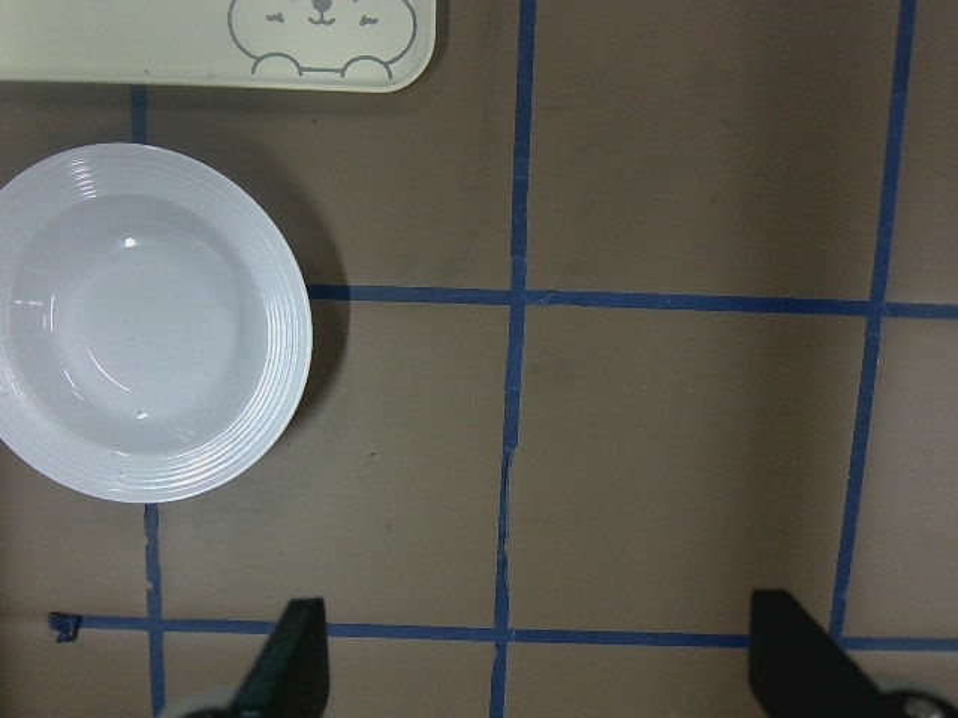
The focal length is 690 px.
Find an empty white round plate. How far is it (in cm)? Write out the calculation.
Location: (142, 320)
Opposite edges: (156, 147), (156, 501)
Size in pixels = 501 - 147 = 354 px
Actual size ≈ 22.1 cm
Distance from the camera = focal length · actual size / size in pixels = 690 · 22.1 / 354 = 43.1 cm
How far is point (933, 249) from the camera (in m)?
0.452
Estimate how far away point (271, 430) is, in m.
0.440
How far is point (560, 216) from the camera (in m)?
0.447
